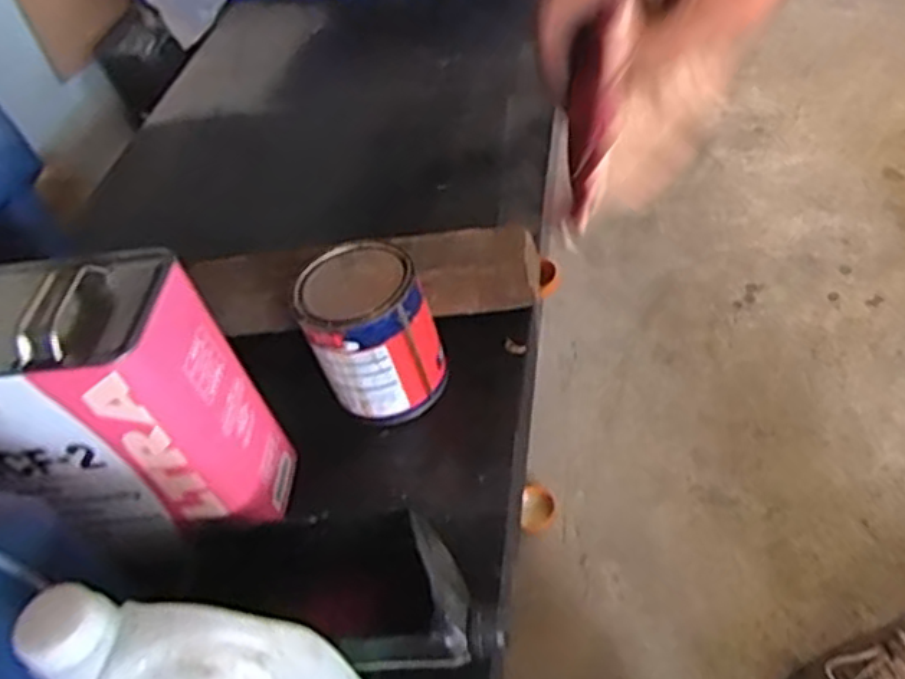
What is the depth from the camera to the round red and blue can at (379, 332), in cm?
72.5
